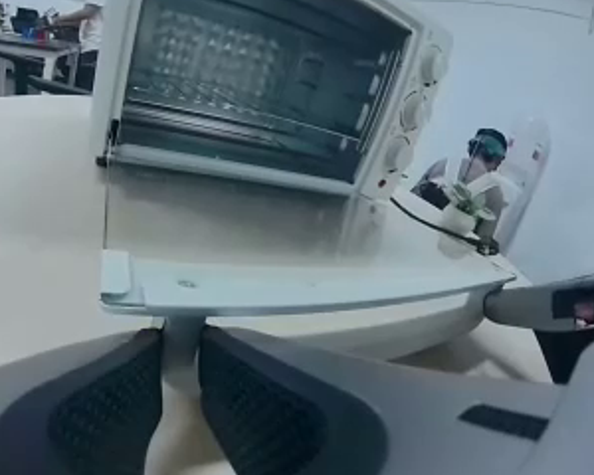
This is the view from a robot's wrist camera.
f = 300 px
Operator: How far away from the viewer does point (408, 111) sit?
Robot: 38.6 centimeters
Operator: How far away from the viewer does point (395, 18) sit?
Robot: 31.3 centimeters
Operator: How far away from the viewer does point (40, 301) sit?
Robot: 11.8 centimeters
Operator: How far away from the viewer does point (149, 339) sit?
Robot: 9.2 centimeters
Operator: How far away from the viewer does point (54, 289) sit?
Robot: 12.9 centimeters
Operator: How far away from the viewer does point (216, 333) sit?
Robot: 10.4 centimeters
